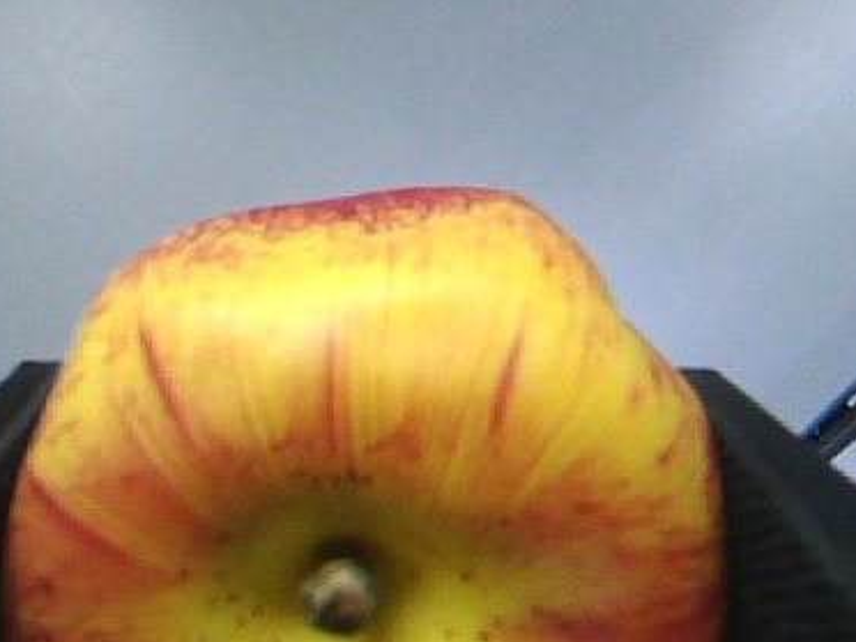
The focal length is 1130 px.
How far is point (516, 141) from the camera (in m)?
1.278
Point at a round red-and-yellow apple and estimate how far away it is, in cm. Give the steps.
Location: (369, 488)
Opposite edges: (21, 470), (716, 470)
Size in the image = 716 - 21 = 695 px
Real size ≈ 6.0 cm
Depth = focal length · real size / size in the image = 1130 · 6.0 / 695 = 9.8 cm
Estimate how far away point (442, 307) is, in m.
0.096
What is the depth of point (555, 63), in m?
1.312
